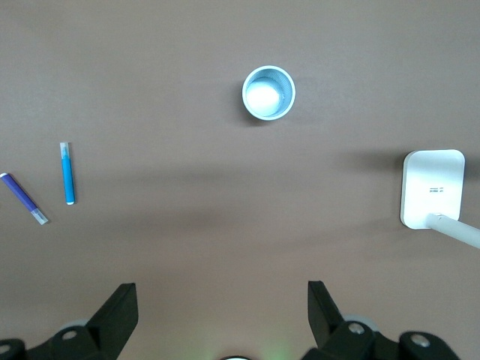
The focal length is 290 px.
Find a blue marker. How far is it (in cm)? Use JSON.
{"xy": [67, 172], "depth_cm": 60.3}
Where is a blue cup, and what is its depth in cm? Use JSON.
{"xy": [268, 92], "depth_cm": 57.7}
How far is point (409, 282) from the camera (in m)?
0.657
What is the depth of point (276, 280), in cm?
65.7
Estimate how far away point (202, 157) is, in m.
0.607
